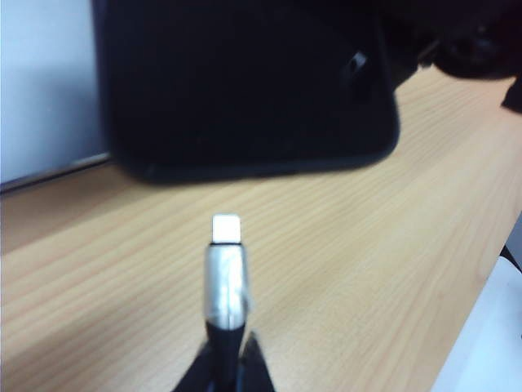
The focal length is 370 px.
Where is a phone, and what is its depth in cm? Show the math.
Location: (245, 91)
Edge pixels: (100, 94), (388, 77)
Size in the image = √((388 - 100)² + (94 - 77)²) = 289 px
True size ≈ 7.7 cm
Distance = focal length · true size / size in the image = 370 · 7.7 / 289 = 9.9 cm
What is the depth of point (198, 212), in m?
0.19
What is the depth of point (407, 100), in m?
0.39
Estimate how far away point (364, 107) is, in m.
0.10
